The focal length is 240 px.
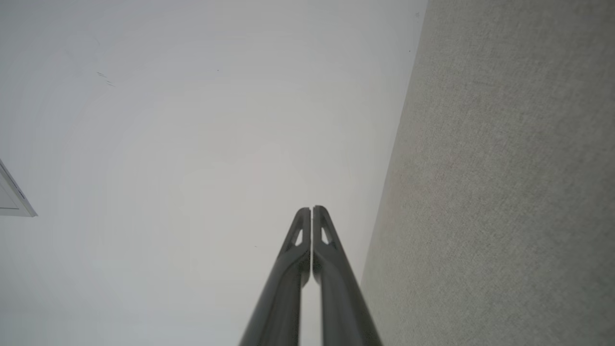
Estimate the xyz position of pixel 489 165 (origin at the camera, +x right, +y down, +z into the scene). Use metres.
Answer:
(0.141, -0.005, 0.179)

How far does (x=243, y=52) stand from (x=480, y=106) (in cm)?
40.4

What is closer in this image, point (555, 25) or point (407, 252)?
point (555, 25)

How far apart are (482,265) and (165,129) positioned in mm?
557

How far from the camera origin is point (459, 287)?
8.19 inches

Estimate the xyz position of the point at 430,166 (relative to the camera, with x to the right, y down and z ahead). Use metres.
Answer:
(0.139, -0.005, 0.265)

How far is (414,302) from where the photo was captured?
29.3 centimetres

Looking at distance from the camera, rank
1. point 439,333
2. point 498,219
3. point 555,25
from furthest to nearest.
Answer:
point 439,333 > point 498,219 > point 555,25

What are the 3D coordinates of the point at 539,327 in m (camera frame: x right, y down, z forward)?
(0.143, 0.096, 0.137)

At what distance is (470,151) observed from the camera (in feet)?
0.663

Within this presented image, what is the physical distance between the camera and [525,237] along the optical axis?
14.8cm

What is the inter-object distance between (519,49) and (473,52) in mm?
53

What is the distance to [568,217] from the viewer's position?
123mm

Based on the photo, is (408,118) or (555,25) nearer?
(555,25)

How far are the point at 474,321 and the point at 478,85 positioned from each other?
0.642 ft

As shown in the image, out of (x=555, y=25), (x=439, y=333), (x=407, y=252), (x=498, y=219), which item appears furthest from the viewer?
(x=407, y=252)

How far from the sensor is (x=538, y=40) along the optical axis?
0.463 ft

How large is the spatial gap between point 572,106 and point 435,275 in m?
0.192

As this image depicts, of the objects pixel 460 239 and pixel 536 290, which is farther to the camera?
pixel 460 239

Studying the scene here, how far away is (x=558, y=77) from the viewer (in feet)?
0.422

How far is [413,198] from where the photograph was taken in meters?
0.305

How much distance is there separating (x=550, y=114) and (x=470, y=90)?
82 millimetres

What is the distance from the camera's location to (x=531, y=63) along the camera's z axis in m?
0.146
